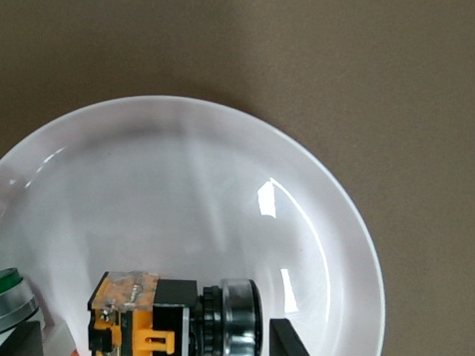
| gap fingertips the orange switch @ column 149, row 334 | 2 centimeters |
